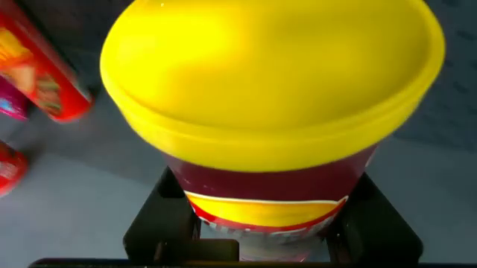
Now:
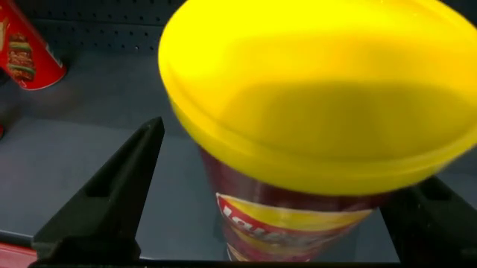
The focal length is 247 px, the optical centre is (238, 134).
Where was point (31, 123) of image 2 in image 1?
[53, 161]
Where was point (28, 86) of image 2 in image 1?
[56, 119]
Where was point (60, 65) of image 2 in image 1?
[87, 97]
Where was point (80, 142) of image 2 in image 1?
[94, 190]
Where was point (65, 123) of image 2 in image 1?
[83, 164]
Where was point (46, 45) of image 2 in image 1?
[72, 80]
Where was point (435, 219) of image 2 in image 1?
on the gripper
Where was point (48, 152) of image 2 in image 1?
[62, 199]
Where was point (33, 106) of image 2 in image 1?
[58, 141]
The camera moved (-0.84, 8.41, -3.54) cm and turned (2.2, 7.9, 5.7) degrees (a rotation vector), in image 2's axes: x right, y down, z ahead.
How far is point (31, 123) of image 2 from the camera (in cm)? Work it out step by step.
Match in image 1: (53, 161)
Lens distortion: small
Corrected for the turn = (53, 161) rotated by (-2.2, -7.9, -5.7) degrees = (-3, 197)
Disparity in y = 197 - 123 = 74 px
Pixels from centre = 197 - 134 = 63 px
Depth = (focal length · move down - pixels from centre · move ahead) / disparity = (247 · 8.41 - 63 · (-3.54)) / 74 = (2077.27 - (-223.02)) / 74 = 2300.29 / 74 = 31.1 cm
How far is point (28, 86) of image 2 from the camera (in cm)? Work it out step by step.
Match in image 1: (56, 119)
Lens distortion: small
Corrected for the turn = (56, 119) rotated by (-2.2, -7.9, -5.7) degrees = (-3, 149)
Disparity in y = 149 - 86 = 63 px
Pixels from centre = 149 - 134 = 15 px
Depth = (focal length · move down - pixels from centre · move ahead) / disparity = (247 · 8.41 - 15 · (-3.54)) / 63 = (2077.27 - (-53.1)) / 63 = 2130.37 / 63 = 33.8 cm
